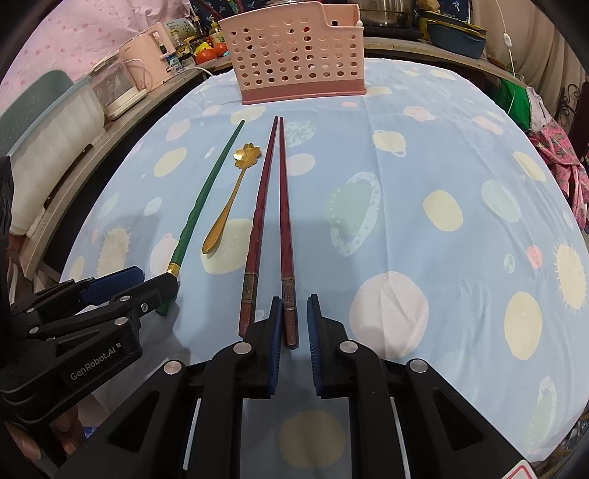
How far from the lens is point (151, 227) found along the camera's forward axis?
0.609 feet

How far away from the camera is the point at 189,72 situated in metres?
0.485

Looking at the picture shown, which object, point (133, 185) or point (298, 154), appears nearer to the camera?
point (298, 154)

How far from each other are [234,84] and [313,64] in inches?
8.55

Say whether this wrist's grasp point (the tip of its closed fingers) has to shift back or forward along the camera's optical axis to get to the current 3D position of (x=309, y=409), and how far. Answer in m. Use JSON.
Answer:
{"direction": "back", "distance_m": 0.034}

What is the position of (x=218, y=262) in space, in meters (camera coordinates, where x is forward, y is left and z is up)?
(0.152, 0.053, -0.010)

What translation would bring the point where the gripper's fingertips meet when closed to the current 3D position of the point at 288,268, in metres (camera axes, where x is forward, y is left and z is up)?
(0.007, 0.006, 0.024)

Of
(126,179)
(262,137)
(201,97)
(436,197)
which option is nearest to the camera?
(436,197)

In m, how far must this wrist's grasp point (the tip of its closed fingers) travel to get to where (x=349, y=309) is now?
0.030

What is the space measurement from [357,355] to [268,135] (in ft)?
0.732

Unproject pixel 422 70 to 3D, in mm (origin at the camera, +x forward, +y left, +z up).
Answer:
(314, -267, 373)

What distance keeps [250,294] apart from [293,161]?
0.398 feet

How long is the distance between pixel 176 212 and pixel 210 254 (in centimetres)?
7.0

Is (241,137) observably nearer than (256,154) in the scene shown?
No

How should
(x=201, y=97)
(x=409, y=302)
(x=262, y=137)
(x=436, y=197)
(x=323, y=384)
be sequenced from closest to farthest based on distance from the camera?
(x=323, y=384) < (x=409, y=302) < (x=436, y=197) < (x=262, y=137) < (x=201, y=97)

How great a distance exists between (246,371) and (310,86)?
32.4 centimetres

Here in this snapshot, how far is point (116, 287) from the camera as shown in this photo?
131 millimetres

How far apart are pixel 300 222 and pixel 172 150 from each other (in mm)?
228

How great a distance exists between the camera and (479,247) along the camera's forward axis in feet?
0.391

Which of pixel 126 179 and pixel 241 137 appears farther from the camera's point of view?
pixel 126 179

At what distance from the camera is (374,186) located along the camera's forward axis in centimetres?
16.0

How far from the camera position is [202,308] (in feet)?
0.447

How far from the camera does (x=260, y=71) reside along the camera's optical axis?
0.790 ft

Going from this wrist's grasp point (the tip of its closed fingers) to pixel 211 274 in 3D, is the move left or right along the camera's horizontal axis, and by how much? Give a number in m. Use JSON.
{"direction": "left", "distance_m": 0.059}

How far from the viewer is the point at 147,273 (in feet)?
0.523

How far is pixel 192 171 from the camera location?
0.218m

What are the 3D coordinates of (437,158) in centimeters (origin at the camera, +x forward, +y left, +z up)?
(16.5, -12.7, 8.0)
